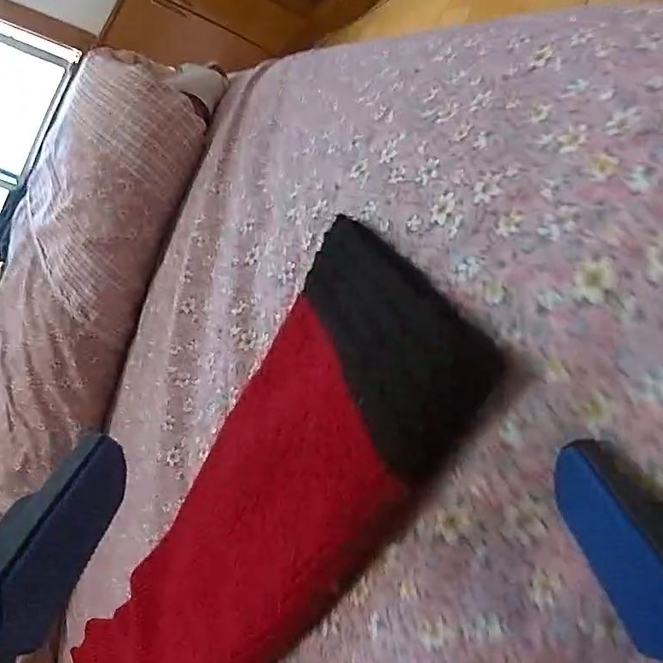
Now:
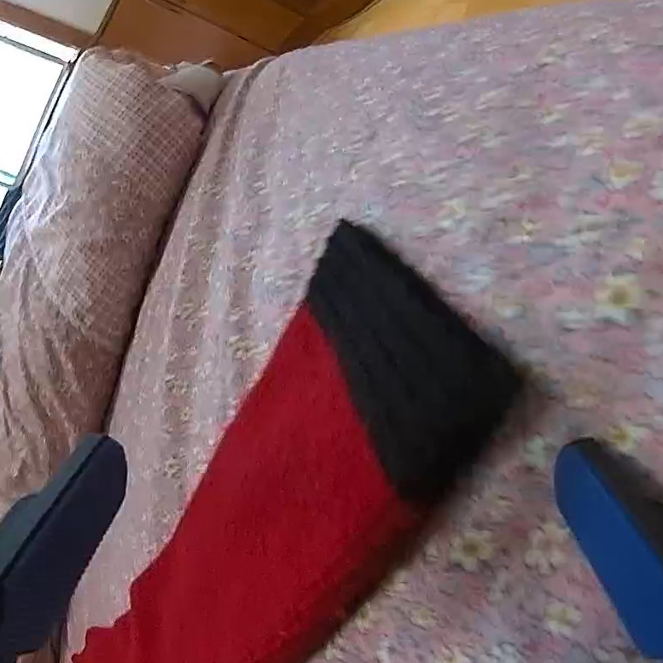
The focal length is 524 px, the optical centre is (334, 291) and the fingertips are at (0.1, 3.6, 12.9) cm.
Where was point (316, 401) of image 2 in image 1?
[312, 387]
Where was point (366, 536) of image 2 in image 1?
[358, 515]
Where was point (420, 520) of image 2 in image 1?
[408, 496]
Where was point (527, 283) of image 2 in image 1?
[512, 270]
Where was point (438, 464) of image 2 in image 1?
[425, 443]
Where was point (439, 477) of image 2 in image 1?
[426, 455]
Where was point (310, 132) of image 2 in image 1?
[311, 132]
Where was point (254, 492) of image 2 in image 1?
[252, 478]
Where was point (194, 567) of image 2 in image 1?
[193, 554]
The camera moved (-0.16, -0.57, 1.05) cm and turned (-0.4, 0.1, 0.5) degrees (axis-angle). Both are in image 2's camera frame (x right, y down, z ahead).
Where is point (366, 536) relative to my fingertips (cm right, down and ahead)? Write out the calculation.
In image 1: (358, 515)
Lens distortion: too large to triangulate
Estimated depth ≈ 14.3 cm
Right of the camera ≈ 0.9 cm
Down from the camera ≈ 7.3 cm
Offset = (right, down, depth) - fingertips = (0.9, 7.3, 14.3) - (0.1, 3.6, 12.9) = (0.8, 3.7, 1.4) cm
Between the fingers? no
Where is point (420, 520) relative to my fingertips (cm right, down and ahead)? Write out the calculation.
In image 1: (408, 496)
Lens distortion: too large to triangulate
Estimated depth ≈ 14.5 cm
Right of the camera ≈ 2.6 cm
Down from the camera ≈ 6.9 cm
Offset = (right, down, depth) - fingertips = (2.6, 6.9, 14.5) - (0.1, 3.6, 12.9) = (2.5, 3.3, 1.6) cm
Between the fingers? no
